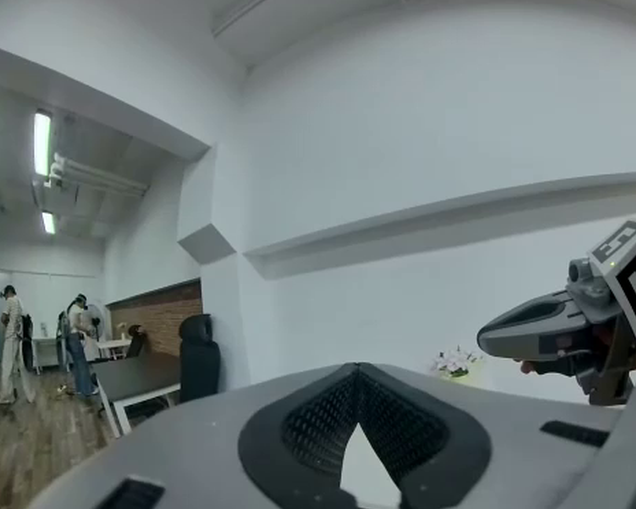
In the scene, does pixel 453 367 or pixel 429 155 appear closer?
pixel 453 367

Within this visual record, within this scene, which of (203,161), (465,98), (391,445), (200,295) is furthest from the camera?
(200,295)

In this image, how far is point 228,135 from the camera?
1.27m

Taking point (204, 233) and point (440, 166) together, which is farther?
point (204, 233)

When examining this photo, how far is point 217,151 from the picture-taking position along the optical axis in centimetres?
109.4

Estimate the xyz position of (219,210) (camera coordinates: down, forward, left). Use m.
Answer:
(-0.228, 1.054, 0.513)

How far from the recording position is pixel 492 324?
0.509 ft

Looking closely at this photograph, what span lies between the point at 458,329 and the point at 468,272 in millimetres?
237

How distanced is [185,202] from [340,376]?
1.45 meters

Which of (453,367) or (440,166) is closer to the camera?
(453,367)

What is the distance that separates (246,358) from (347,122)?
126.0cm

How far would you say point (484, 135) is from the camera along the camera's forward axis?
1.812ft

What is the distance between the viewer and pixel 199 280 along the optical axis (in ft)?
4.97

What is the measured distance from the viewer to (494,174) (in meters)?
0.53

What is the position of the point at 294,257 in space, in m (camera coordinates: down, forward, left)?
(0.014, 1.132, 0.131)

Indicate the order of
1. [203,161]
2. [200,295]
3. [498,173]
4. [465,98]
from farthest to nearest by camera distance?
[200,295], [203,161], [465,98], [498,173]

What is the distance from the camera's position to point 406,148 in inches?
28.05

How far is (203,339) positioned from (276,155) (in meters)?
1.07

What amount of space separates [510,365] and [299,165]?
1260 millimetres

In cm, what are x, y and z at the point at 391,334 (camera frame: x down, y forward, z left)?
(34.4, 80.9, -30.7)

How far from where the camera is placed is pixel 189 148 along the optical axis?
3.684ft

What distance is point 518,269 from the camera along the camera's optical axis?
562 millimetres

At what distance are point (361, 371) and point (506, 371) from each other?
2.824ft
